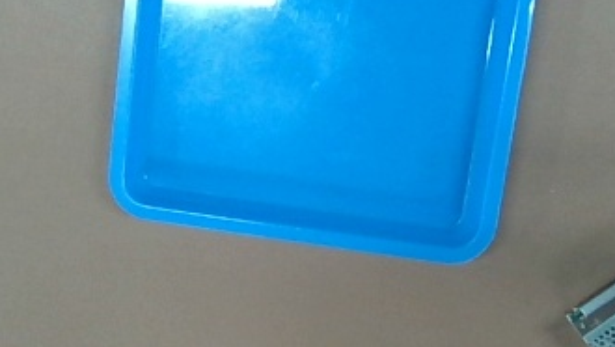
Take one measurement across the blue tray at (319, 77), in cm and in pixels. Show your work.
True span ≈ 33.3 cm
Opposite edges: (120, 56), (516, 110)
Apparent span = √((516 - 120)² + (110 - 56)²) = 400 px
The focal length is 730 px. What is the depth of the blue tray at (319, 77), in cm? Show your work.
Depth = focal length × true span / apparent span = 730 × 33.3 / 400 = 60.8 cm
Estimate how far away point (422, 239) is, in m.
0.620
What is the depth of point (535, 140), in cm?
62.6
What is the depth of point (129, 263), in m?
0.663
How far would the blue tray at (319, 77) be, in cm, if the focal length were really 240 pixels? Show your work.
Depth = focal length × true span / apparent span = 240 × 33.3 / 400 = 20.0 cm
